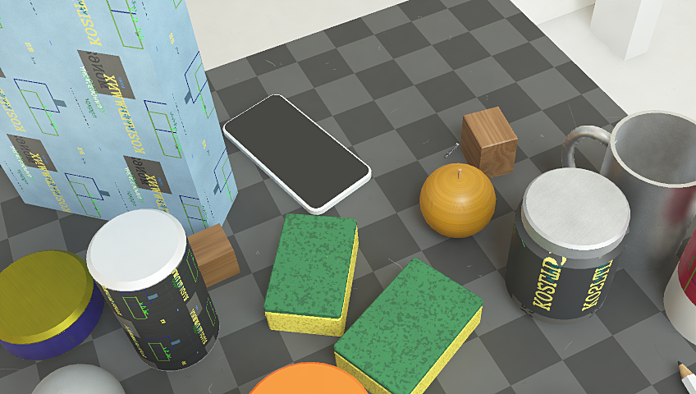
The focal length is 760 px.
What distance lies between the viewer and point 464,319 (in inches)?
21.63

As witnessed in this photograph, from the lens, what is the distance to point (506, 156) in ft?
2.147

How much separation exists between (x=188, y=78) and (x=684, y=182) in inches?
15.33

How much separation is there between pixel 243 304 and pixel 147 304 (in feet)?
0.402

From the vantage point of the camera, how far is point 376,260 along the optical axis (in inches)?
24.61

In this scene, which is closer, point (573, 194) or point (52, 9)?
point (52, 9)

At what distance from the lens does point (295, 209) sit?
2.178ft

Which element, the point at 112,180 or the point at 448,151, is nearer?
the point at 112,180

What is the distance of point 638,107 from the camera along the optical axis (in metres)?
1.738

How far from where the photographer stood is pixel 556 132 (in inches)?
27.64

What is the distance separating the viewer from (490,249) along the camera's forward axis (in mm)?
625

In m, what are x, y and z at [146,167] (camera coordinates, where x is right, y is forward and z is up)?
(-0.156, 0.587, 0.023)

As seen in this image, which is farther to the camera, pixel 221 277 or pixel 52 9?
pixel 221 277

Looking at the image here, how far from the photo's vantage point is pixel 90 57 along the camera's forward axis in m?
0.504

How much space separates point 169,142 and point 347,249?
158 mm

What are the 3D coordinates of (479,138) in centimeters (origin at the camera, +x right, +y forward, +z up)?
(11.2, 64.2, 5.0)

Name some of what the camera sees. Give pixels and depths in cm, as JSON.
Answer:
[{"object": "block", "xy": [488, 142], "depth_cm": 63.9}, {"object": "jar", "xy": [566, 245], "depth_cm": 50.2}, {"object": "sponge", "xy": [312, 275], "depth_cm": 57.9}]

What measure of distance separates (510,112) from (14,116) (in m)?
0.435
